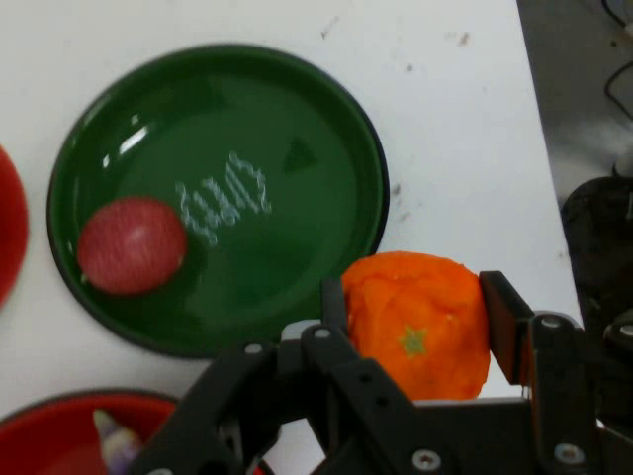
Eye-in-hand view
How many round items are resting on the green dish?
Just one
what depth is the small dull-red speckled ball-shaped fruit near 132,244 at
14 inches.
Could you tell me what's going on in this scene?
A black gripper is holding an orange, rounded object with a small star-shaped green mark over a white table. Beside it is a green plate with a reddish round item on it, and parts of red dishes show at the left and bottom edges. A darker floor area with a black cable is visible at the right.
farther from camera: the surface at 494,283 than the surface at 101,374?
No.
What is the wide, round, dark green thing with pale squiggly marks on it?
A green plate
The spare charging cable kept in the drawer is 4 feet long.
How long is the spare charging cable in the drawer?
The spare charging cable is 4 feet long.
